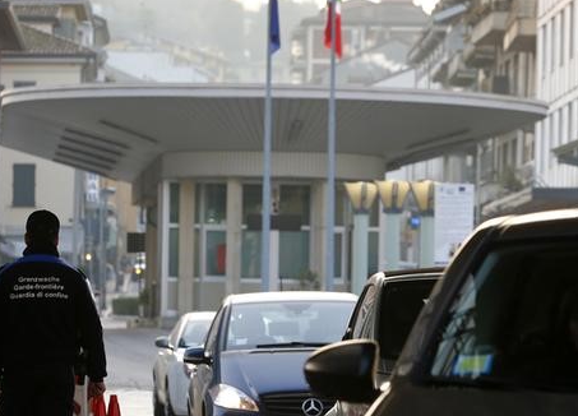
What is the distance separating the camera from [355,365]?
267 inches

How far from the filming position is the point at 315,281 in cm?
6811

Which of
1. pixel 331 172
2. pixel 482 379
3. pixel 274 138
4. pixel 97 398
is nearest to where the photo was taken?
pixel 482 379

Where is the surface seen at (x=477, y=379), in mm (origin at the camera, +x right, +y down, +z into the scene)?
(533, 485, 6568)

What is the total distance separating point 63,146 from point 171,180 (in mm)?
4430

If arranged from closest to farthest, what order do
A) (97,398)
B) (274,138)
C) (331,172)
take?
1. (97,398)
2. (331,172)
3. (274,138)

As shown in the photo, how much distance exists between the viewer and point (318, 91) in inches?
2542

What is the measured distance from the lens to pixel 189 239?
70.0 meters

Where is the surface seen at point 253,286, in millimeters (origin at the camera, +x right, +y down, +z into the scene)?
(-1073, 2357, 69844)

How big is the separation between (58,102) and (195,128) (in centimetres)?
443

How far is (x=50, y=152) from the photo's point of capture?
7467cm

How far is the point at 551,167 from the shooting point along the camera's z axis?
78.9 metres

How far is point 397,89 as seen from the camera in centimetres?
6407

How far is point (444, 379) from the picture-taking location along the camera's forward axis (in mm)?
6606

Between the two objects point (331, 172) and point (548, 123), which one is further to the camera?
point (548, 123)

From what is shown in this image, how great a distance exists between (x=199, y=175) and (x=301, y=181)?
308cm

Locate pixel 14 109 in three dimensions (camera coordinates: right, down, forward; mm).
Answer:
(-7754, -2795, 65747)

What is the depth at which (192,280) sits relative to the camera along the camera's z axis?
69.8 m

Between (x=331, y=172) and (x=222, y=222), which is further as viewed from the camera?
(x=222, y=222)

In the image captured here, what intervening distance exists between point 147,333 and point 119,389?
25579 mm

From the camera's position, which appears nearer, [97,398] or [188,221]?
[97,398]

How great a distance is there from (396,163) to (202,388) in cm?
5705

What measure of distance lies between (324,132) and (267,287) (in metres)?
10.1
